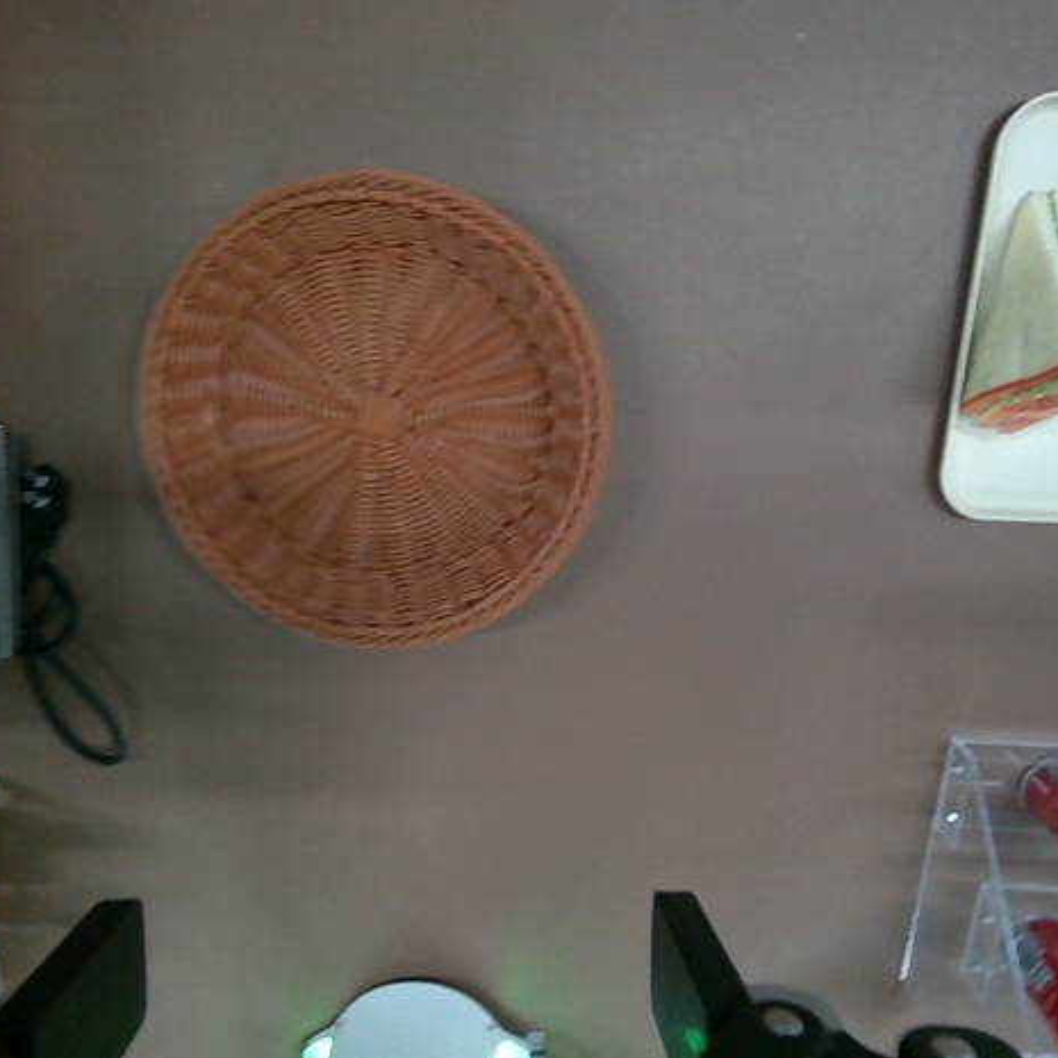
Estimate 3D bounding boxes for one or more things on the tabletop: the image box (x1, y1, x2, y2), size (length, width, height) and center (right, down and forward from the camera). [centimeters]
- round wicker basket: [139, 173, 610, 646]; [28.4, 28.2, 5.5]; [-9.6, -7.2, 57.5] cm

